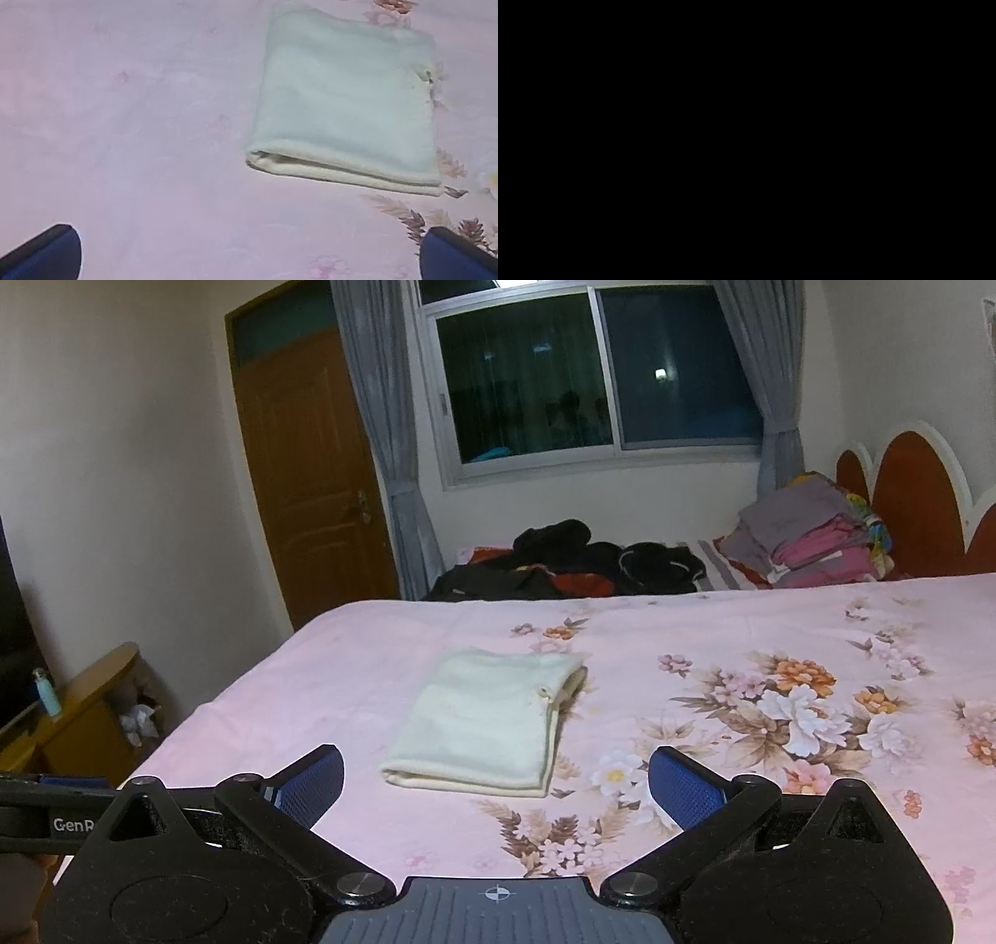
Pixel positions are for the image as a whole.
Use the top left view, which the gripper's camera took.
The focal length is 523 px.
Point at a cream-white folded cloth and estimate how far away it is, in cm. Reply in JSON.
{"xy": [347, 102], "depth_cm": 51.4}
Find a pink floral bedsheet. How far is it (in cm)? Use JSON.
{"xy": [55, 88], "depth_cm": 53.2}
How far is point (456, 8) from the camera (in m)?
0.76
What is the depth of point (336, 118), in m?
0.50
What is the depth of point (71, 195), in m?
0.42
